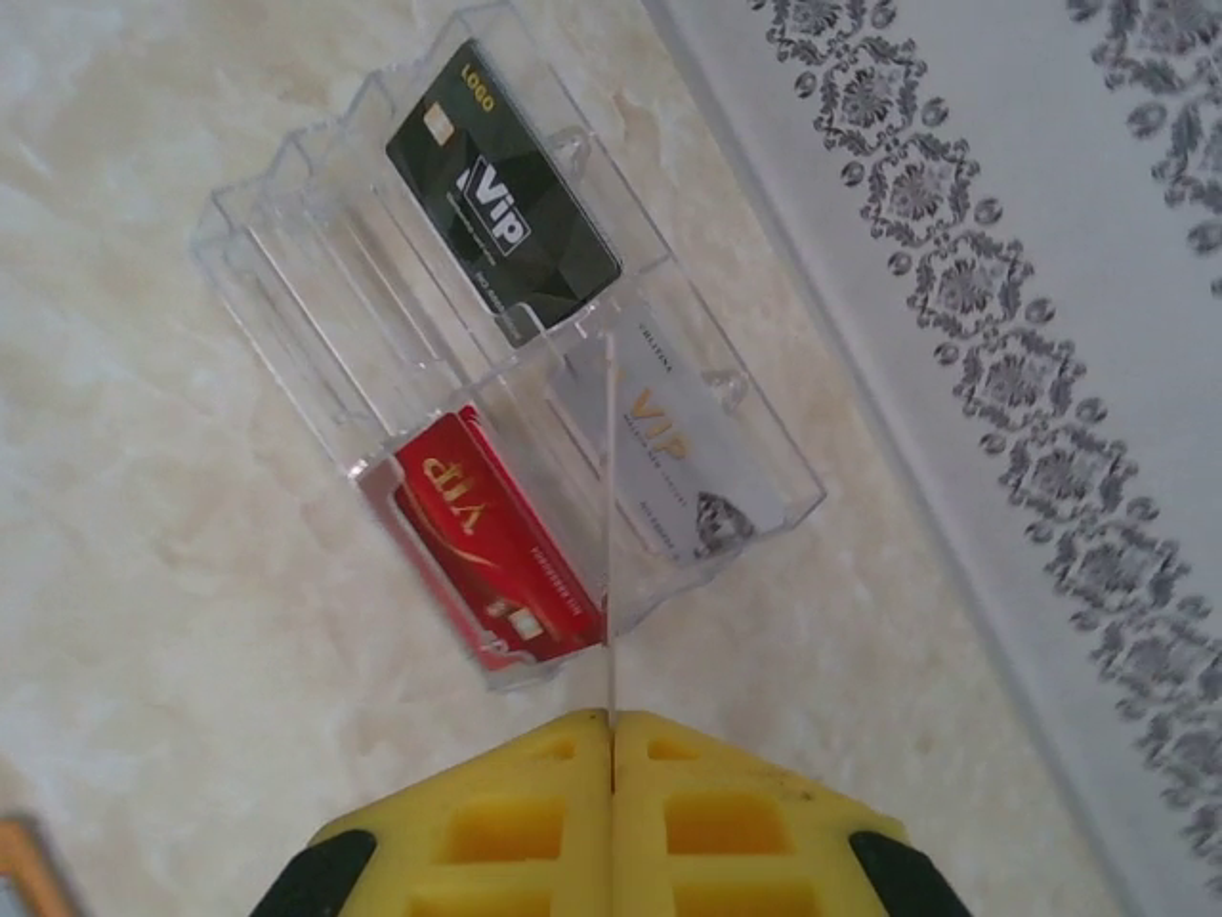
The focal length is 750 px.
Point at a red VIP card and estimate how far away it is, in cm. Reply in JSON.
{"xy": [527, 612], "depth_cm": 26.0}
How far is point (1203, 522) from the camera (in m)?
0.376
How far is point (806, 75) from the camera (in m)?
0.434
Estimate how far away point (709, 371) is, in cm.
38.7
